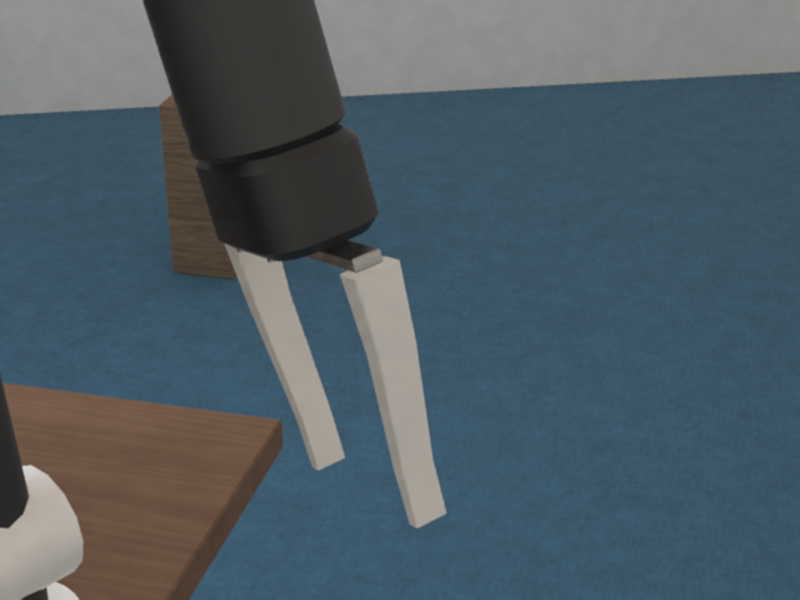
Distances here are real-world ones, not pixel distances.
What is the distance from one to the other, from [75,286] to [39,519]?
2183 millimetres

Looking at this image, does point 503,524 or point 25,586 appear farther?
point 503,524

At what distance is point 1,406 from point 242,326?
2006 millimetres

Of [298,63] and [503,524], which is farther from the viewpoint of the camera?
[503,524]

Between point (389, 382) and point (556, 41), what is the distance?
356.8cm

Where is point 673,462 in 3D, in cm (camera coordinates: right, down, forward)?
(44.3, 26.3, 255.1)

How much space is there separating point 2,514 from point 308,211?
0.44 meters

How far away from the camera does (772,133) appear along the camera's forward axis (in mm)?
3841

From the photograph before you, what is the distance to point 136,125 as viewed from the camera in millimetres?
3938

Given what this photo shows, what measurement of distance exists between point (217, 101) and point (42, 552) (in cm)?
46.4

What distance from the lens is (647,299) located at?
3064mm

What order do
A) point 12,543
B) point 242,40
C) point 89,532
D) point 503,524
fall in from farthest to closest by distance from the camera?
point 503,524, point 89,532, point 12,543, point 242,40

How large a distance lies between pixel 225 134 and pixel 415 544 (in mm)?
1774

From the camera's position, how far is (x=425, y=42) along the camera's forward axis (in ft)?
13.36

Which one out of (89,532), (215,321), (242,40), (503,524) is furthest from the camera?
(215,321)

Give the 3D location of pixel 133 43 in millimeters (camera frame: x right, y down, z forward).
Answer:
(-672, -647, 3975)

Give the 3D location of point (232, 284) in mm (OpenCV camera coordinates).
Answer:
(-334, -31, 3142)

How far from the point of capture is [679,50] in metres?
4.17

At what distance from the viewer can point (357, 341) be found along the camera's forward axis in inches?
115.19

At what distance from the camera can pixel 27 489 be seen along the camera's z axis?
1.01 meters

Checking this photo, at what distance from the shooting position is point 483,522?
94.85 inches

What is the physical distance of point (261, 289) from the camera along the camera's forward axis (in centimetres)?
74.7
